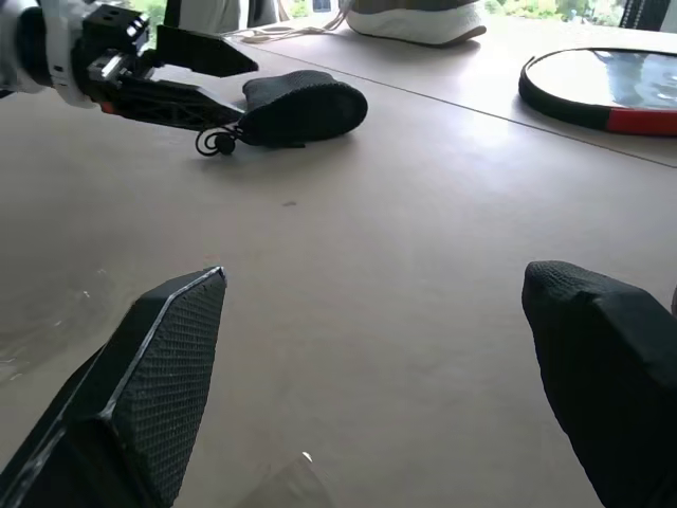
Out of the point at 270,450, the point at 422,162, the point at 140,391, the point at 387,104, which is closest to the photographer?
the point at 140,391

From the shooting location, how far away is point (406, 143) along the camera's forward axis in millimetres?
327

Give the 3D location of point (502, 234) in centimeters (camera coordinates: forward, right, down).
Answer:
(22.5, 9.2, -1.1)

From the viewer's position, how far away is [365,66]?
50.8 centimetres

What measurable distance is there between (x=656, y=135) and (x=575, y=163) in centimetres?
8.9

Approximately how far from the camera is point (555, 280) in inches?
3.33

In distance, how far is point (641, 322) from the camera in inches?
2.52

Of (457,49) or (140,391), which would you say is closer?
(140,391)

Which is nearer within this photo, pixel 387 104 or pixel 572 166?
pixel 572 166

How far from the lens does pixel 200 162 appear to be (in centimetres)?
31.3

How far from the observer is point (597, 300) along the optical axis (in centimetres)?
6.9

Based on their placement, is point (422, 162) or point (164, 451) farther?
point (422, 162)

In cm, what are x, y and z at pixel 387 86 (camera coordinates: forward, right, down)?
(44.4, 5.9, -17.9)

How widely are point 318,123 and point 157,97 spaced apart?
12.2cm

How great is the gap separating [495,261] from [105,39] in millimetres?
267

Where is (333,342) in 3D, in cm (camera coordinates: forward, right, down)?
(17.3, 0.1, 3.6)

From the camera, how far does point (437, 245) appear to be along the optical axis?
221 millimetres

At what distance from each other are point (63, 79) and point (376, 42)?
17.99 inches

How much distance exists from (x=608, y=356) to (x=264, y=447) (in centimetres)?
10.8

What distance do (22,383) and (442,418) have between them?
16.2cm

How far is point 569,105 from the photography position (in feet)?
1.114

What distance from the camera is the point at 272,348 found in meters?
0.170

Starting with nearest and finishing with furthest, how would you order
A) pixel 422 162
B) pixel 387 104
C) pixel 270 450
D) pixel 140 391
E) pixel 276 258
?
pixel 140 391 → pixel 270 450 → pixel 276 258 → pixel 422 162 → pixel 387 104
